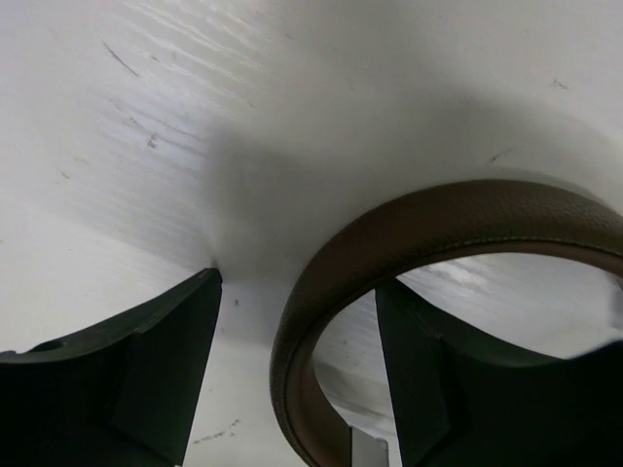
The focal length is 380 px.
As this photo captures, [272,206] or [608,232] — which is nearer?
[608,232]

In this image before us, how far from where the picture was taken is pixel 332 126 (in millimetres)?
116

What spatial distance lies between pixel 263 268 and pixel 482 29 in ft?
0.340

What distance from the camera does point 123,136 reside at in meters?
0.119

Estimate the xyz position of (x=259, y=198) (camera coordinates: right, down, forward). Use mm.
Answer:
(-18, -13, 130)

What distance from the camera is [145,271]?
150 millimetres

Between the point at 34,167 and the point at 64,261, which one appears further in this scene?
the point at 64,261

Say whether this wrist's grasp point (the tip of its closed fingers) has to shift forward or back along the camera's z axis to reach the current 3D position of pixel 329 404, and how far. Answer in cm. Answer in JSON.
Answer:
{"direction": "forward", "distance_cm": 2.8}

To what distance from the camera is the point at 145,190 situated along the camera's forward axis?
13.0 centimetres

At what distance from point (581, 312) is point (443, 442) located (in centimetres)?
11.9

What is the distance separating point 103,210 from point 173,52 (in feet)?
0.204

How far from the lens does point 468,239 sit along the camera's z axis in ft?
0.328

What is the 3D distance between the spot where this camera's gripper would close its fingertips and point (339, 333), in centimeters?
3.5

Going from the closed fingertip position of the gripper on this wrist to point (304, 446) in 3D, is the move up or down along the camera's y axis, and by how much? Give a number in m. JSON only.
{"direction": "down", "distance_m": 0.065}

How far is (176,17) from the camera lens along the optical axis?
10.0 centimetres

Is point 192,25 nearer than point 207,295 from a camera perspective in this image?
Yes

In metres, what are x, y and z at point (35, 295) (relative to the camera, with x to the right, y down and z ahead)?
(-0.116, 0.024, 0.159)

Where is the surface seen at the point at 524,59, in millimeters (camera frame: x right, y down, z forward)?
(59, -49, 104)

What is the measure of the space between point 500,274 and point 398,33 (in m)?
0.096

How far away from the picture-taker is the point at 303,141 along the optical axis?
0.390ft

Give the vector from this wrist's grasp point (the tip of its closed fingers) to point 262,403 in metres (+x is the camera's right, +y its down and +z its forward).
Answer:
(-0.019, 0.070, 0.048)

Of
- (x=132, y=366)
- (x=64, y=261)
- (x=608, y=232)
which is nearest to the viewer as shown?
(x=132, y=366)

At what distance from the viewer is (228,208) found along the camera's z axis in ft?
0.436

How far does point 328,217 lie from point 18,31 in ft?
0.339

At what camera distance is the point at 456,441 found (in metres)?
0.071

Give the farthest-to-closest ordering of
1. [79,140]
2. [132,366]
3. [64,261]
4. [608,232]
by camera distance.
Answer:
[64,261] > [79,140] > [608,232] > [132,366]

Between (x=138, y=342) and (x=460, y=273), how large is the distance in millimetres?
115
